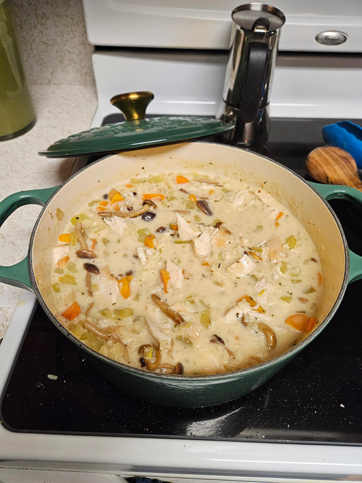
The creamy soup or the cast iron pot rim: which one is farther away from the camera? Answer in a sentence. The creamy soup sits farther back.
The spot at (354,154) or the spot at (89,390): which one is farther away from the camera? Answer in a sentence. The spot at (354,154) sits farther back.
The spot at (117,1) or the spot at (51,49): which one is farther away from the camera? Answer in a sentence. The spot at (51,49) sits farther back.
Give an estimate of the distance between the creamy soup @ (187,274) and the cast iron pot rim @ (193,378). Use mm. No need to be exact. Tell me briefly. Somewhere around 168 mm.
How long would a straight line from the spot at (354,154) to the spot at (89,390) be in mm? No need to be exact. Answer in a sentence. My estimate is 426 mm.
